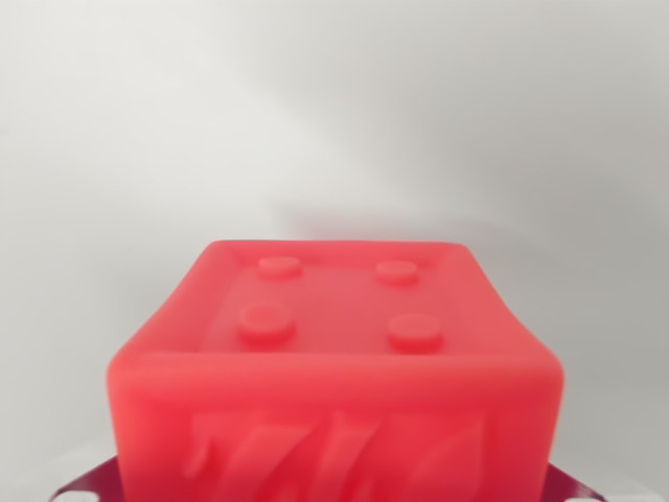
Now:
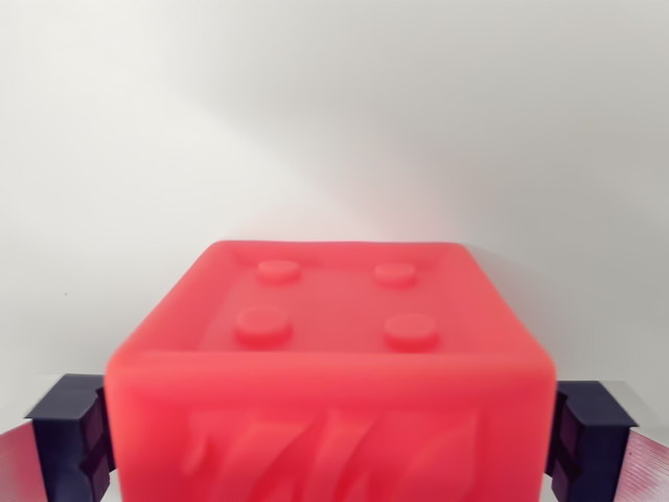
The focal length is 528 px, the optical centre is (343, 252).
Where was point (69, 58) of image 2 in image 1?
[134, 63]
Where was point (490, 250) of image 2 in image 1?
[455, 212]
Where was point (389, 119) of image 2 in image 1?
[376, 110]
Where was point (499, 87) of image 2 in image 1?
[459, 86]
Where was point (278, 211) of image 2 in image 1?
[292, 181]
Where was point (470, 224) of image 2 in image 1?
[439, 191]
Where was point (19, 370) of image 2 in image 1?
[87, 307]
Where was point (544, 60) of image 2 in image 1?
[492, 66]
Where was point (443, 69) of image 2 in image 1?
[417, 72]
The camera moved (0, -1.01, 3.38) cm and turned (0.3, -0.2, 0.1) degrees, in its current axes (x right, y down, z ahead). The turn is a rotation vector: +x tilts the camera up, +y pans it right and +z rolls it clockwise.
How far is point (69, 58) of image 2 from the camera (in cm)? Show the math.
Same point in image 1: (134, 63)
Lens distortion: small
With the camera's turn undone = (134, 63) rotated by (-0.3, 0.2, -0.1) degrees = (136, 67)
Shift in x = 136 - 69 = 67 px
Pixels from centre = 136 - 343 = -207 px
Depth = (focal length · move right - pixels from centre · move ahead) / shift = (528 · 0 - (-207) · 3.38) / 67 = (0 - (-699.66)) / 67 = 699.66 / 67 = 10.4 cm
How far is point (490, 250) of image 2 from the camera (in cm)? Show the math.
Same point in image 1: (455, 212)
Lens distortion: small
With the camera's turn undone = (455, 212) rotated by (-0.3, 0.2, -0.1) degrees = (457, 215)
Shift in y = 215 - 250 = -35 px
Pixels from centre = 215 - 252 = -37 px
Depth = (focal length · move down - pixels from centre · move ahead) / shift = (528 · (-1.01) - (-37) · 3.38) / (-35) = (-533.28 - (-125.06)) / (-35) = -408.22 / (-35) = 11.7 cm
